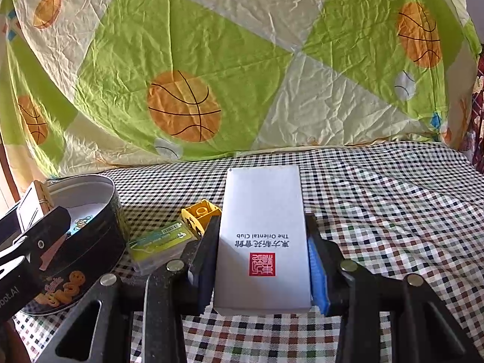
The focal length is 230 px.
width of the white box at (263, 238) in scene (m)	0.04
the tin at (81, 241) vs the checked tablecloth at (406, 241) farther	checked tablecloth
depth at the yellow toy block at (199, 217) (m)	0.26
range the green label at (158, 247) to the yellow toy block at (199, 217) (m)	0.06
